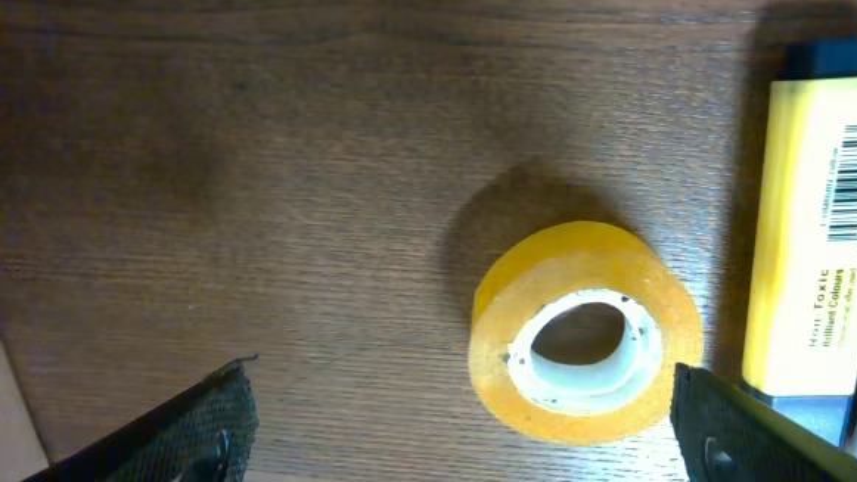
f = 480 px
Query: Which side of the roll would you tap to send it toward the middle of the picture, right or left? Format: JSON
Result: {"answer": "right"}
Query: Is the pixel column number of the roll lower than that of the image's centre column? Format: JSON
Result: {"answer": "no"}
